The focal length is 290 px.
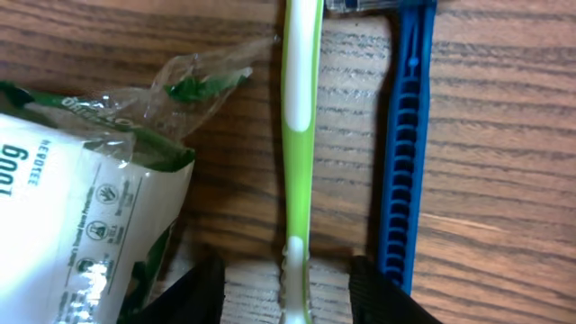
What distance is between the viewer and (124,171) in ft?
0.203

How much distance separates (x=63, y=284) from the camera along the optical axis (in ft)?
0.212

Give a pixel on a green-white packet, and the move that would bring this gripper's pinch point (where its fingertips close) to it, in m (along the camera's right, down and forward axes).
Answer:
(85, 216), offset (-0.043, -0.022, -0.033)

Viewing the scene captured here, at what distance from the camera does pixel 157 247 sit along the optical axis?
0.237ft

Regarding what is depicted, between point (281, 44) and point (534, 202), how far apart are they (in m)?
0.100

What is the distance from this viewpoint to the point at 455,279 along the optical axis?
0.104 meters

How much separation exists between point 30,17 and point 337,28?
0.084m

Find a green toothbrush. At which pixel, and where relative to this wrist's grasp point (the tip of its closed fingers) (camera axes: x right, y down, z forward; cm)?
(299,118), offset (0.4, -4.6, -1.7)

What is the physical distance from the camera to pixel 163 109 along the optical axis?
0.082 metres

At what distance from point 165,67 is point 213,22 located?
0.060 feet

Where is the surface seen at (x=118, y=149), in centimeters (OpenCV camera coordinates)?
(-3.7, -0.3, 6.3)

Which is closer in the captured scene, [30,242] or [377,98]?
[30,242]

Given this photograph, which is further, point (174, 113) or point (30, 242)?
point (174, 113)

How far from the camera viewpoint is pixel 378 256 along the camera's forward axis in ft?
0.309

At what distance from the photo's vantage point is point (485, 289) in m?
0.105

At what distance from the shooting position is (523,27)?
88 mm

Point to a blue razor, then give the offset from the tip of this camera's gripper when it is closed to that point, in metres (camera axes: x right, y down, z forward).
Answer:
(402, 171), offset (0.034, -0.031, -0.009)

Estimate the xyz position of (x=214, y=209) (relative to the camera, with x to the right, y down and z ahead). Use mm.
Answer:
(-24, 15, 93)

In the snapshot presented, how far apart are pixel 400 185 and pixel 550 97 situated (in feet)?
0.190
